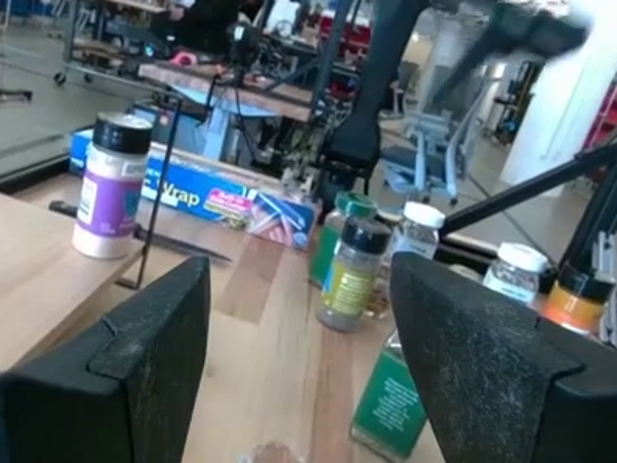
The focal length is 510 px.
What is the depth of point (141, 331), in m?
0.07
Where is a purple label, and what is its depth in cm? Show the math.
Location: (109, 197)
Edge pixels: (102, 236), (113, 179)
Size in the image = √((113 - 102)² + (236 - 179)²) = 58 px
Physical size ≈ 4.7 cm
Depth = focal length · physical size / size in the image = 510 · 4.7 / 58 = 41.3 cm
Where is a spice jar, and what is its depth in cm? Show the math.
Location: (362, 245)
Edge pixels: (334, 327), (371, 220)
Size in the image = √((371 - 334)² + (327 - 220)²) = 113 px
Physical size ≈ 11.0 cm
Depth = focal length · physical size / size in the image = 510 · 11.0 / 113 = 49.6 cm
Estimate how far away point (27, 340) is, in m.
0.29
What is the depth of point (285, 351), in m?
0.42
